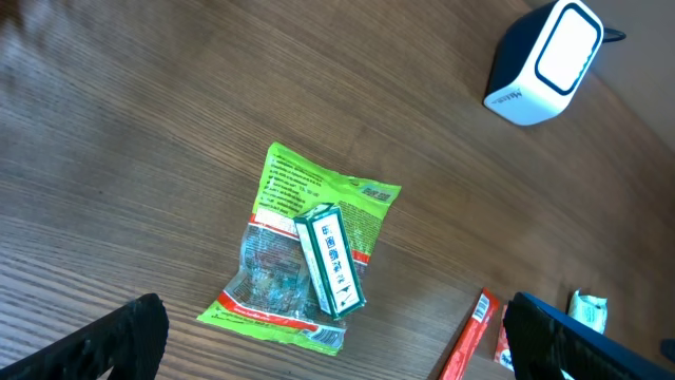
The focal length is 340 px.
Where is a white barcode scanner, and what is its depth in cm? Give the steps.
Position in the image: (550, 45)
Opposite edges: (502, 38), (580, 80)
Apparent size = √((580 - 502)² + (80 - 38)²) = 89 px
True size ≈ 10.3 cm
Distance = focal length × true size / apparent size = 340 × 10.3 / 89 = 39.3 cm
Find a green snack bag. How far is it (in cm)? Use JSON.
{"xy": [266, 307], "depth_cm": 28.1}
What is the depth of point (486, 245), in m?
0.432
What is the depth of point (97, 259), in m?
0.258
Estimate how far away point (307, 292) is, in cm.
29.9
